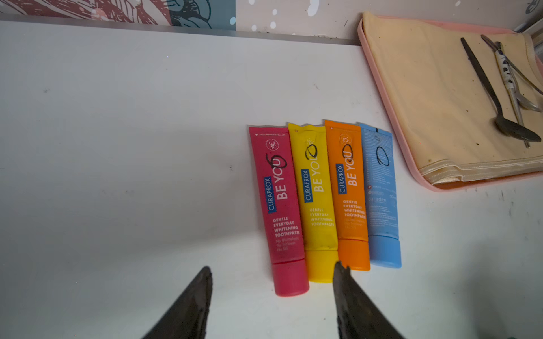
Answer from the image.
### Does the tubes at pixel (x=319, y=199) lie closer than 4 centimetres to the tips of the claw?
no

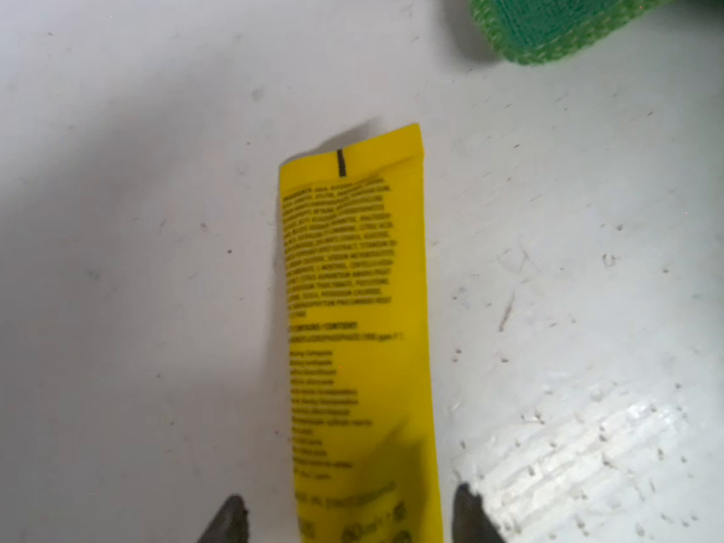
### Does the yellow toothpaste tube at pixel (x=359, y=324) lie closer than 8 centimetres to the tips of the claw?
yes

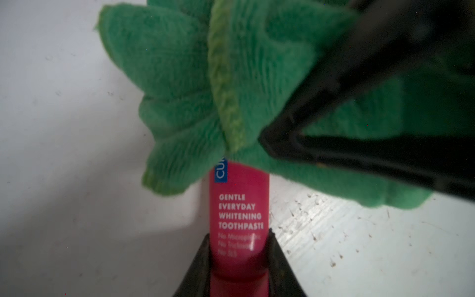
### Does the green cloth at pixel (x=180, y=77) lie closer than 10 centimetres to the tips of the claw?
yes

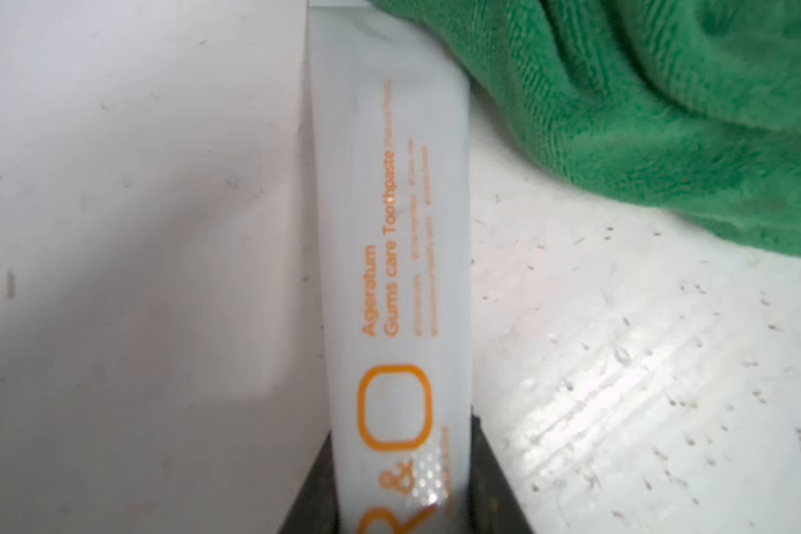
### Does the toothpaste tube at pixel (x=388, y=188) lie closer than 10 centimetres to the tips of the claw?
yes

